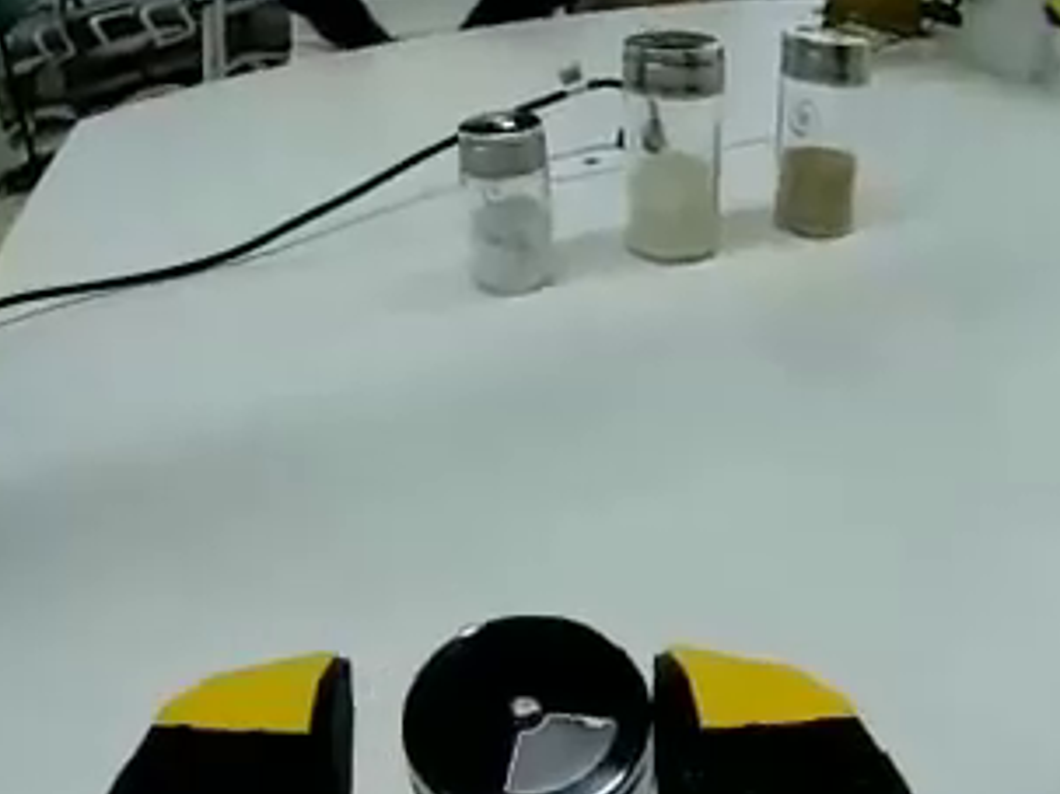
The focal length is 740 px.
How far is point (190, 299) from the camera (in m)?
0.422
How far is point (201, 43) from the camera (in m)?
3.694
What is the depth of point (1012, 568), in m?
0.212
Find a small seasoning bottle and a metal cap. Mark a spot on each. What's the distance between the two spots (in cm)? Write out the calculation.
Small seasoning bottle: at (498, 148), depth ≈ 35.1 cm
Metal cap: at (669, 61), depth ≈ 34.5 cm
Offset in the image plane ≈ 9.7 cm
Depth offset = 35.1 - 34.5 = 0.6 cm
Straight-line distance = √(offset in the image plane² + depth offset²) = √(9.7² + 0.6²) = 9.7 cm
